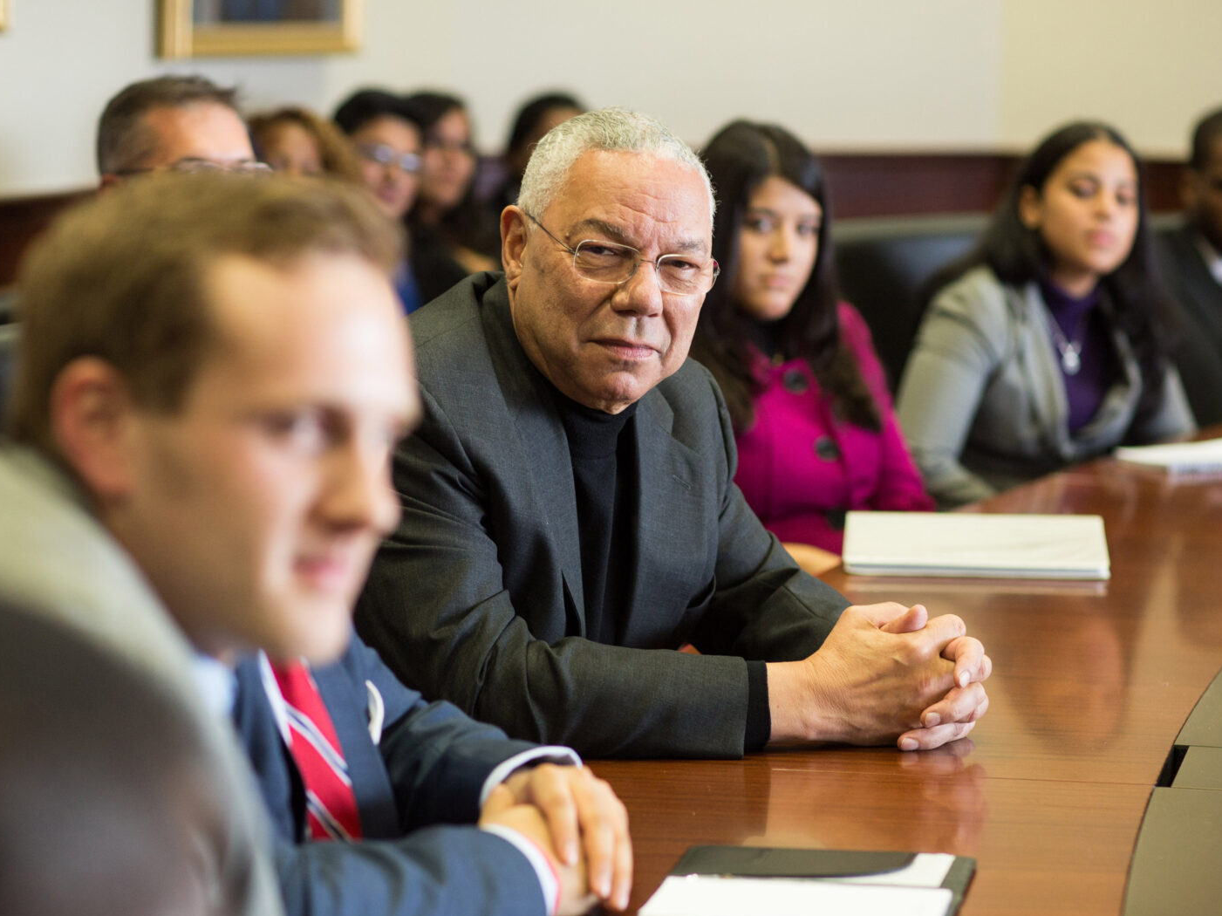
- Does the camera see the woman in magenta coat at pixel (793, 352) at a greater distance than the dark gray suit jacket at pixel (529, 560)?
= Yes.
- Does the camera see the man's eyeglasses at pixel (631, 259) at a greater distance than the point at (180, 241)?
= Yes.
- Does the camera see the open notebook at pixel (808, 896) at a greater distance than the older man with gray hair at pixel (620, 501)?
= No.
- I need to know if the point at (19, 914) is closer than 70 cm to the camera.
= No.
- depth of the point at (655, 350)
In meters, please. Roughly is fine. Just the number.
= 2.26
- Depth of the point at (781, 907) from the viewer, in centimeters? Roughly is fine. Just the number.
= 176
